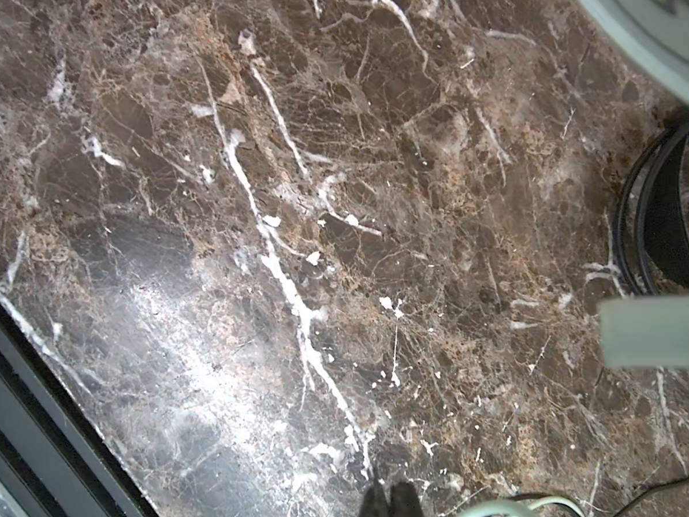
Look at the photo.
the surface at column 408, row 34 z distance from camera:
12 inches
distance from camera to the surface at column 152, row 376:
12 inches
Euclidean the surface at column 652, row 383–the surface at column 408, row 34:
13 inches
the surface at column 652, row 383 z distance from camera:
12 inches
